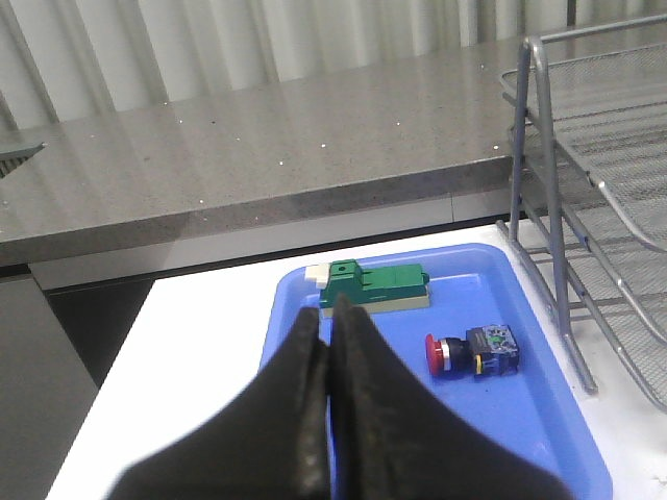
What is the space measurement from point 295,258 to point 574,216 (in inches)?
14.65

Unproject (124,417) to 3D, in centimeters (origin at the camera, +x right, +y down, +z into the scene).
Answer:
(-20.3, 18.5, 50.0)

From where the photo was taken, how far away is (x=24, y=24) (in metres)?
1.154

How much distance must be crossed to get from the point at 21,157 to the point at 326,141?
0.721 metres

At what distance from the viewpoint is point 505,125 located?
71.2 centimetres

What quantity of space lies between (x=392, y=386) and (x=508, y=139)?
0.642m

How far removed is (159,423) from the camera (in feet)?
1.587

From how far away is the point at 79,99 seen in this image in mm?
1251

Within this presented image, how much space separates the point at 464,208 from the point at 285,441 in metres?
0.631

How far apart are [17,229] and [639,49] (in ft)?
2.703

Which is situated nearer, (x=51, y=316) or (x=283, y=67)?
(x=51, y=316)

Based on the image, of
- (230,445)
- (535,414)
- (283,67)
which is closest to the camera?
(230,445)

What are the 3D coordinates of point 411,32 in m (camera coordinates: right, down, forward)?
(0.172, -0.435, 1.152)

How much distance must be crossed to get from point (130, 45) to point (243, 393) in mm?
1265

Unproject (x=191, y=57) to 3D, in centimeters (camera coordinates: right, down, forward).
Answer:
(-32.7, -38.7, 117.5)

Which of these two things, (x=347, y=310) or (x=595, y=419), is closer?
(x=347, y=310)

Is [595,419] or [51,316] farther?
[51,316]

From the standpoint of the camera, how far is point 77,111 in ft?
4.139

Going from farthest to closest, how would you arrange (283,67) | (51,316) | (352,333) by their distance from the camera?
(283,67) → (51,316) → (352,333)

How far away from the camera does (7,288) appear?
0.721m

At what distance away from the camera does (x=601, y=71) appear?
591 millimetres

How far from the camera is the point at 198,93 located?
1216 millimetres

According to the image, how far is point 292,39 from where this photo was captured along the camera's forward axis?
1146 mm
